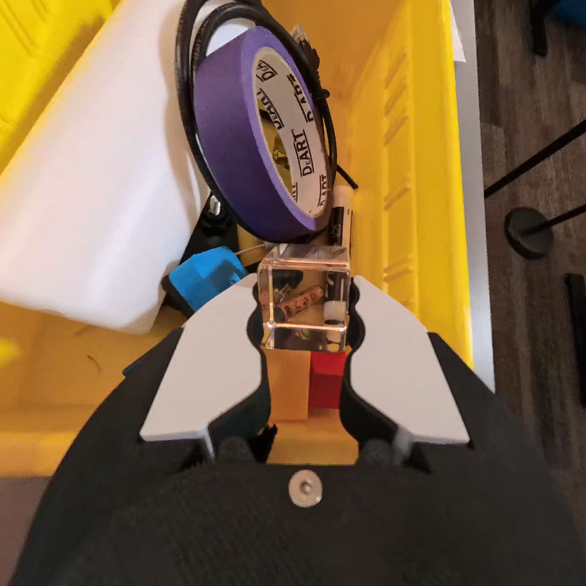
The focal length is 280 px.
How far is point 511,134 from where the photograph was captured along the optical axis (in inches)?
52.53

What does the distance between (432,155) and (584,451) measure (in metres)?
1.574

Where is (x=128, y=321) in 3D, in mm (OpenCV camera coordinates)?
(-72, 13, 128)

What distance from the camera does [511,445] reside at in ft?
0.195

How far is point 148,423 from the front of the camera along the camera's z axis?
6.6 cm

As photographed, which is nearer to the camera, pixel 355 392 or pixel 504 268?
pixel 355 392

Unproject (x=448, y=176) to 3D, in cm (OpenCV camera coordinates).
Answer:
(7.0, -5.2, 12.3)

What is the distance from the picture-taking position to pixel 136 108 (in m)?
0.120

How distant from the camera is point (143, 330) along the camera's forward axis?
0.455 ft

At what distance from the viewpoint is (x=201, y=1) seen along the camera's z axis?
0.418ft

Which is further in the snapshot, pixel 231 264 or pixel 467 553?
pixel 231 264

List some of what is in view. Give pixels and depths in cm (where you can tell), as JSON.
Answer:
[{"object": "black cable", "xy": [188, 49]}, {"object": "yellow bin", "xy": [407, 176], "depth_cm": 15.1}, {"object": "purple tape roll", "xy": [247, 132], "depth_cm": 11.0}, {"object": "clear cube", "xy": [303, 302]}]

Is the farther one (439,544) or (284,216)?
(284,216)

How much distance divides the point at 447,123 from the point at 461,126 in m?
0.192

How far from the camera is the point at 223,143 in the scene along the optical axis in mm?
116

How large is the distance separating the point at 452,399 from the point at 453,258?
2.57 inches

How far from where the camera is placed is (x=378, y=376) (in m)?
0.076

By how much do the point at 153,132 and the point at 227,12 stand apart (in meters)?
0.067
